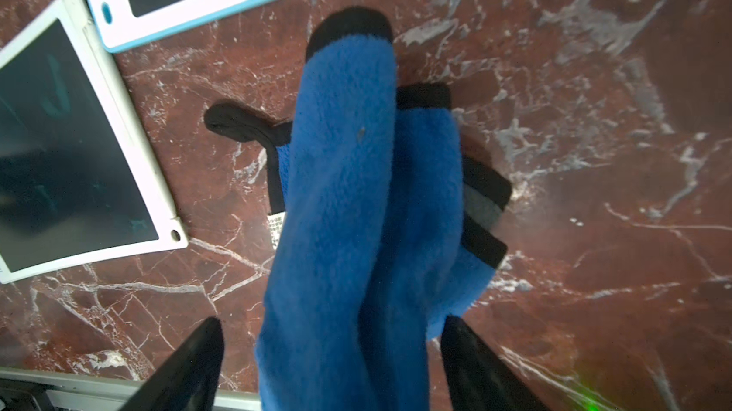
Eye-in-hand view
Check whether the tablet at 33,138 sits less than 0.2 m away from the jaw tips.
no

